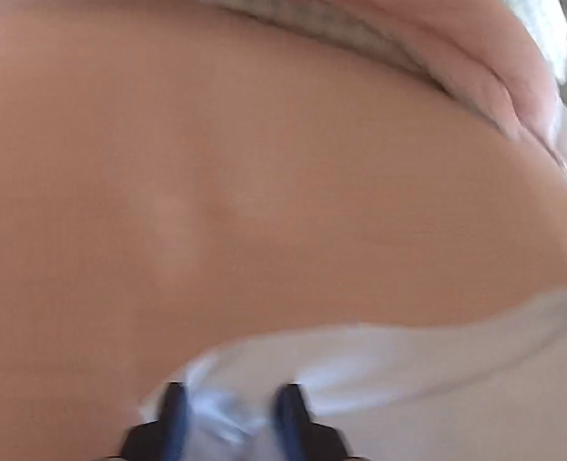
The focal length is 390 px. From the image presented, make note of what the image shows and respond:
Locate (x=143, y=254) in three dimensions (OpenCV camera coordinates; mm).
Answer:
(-52, 8, 136)

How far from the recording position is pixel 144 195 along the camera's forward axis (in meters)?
0.15

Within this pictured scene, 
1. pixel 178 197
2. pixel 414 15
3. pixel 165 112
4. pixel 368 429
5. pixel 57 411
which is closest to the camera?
pixel 57 411

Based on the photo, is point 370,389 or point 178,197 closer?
point 370,389

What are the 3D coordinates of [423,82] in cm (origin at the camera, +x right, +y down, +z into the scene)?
(17.7, -18.8, 43.5)

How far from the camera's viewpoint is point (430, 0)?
38.0cm

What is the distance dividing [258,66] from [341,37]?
230 millimetres

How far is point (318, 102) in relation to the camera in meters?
0.27

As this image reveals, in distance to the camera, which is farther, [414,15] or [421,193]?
[414,15]

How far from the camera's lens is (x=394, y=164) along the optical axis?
0.819ft

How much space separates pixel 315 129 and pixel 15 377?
213 mm

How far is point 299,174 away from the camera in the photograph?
20.1cm

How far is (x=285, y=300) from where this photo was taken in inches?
5.65

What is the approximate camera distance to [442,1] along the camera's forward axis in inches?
14.93

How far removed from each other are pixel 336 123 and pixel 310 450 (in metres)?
0.22

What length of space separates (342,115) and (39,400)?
25.5 cm

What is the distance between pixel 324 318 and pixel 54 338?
0.10 meters

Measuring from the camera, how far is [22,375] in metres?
0.09

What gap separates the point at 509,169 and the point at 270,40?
0.28m

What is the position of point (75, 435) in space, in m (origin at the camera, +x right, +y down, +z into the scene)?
(-0.058, 0.057, 0.086)

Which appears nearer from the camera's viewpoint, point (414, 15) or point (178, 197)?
point (178, 197)

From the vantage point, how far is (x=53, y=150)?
6.15 inches

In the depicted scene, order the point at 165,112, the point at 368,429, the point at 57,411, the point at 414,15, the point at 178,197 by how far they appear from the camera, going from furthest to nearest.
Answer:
the point at 414,15 → the point at 165,112 → the point at 178,197 → the point at 368,429 → the point at 57,411
